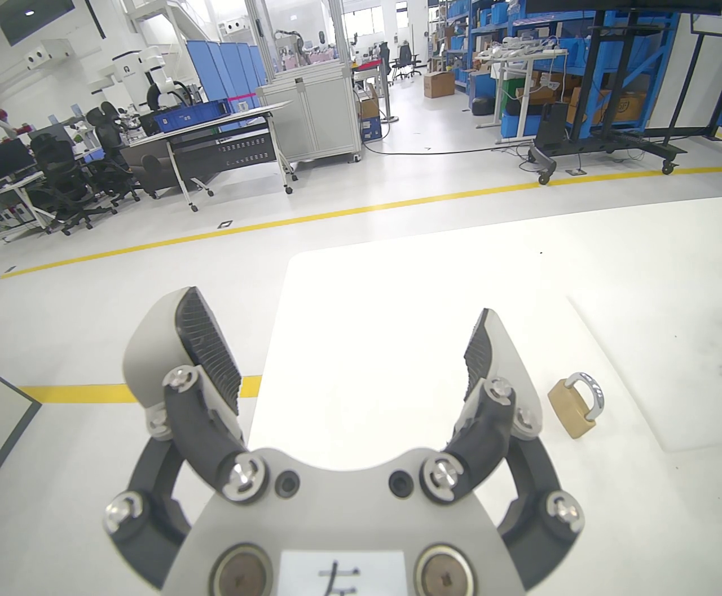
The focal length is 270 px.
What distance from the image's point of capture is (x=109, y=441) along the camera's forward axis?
105.5cm

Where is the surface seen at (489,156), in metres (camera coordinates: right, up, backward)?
(1.275, 1.307, -2.442)

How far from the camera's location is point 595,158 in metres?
2.080

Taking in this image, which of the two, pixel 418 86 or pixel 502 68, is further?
pixel 418 86

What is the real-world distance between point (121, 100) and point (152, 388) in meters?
4.824

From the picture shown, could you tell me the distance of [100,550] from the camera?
0.781 meters

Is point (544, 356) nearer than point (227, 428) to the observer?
No

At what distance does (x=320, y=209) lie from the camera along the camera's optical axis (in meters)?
2.261

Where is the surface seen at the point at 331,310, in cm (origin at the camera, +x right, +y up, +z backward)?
(-2.9, -1.9, -39.8)

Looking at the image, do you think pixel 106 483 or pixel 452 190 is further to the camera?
pixel 452 190

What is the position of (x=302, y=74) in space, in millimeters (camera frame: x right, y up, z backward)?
(-473, 2154, -2518)

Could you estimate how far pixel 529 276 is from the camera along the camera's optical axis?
1.236ft

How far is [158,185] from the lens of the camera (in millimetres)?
3306

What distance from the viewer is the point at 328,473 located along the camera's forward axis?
0.060 m

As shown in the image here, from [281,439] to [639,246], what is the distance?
0.567 m

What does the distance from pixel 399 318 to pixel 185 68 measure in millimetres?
5856

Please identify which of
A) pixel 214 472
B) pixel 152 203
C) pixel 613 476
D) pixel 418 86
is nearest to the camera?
pixel 214 472

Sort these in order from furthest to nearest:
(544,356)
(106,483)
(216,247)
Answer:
(216,247), (106,483), (544,356)

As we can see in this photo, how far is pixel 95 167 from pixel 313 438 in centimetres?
500.4

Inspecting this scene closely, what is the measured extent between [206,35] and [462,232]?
20.960 ft

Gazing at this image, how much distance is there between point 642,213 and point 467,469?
2.074ft

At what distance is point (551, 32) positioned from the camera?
255.7 cm

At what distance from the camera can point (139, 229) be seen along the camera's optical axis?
109.09 inches
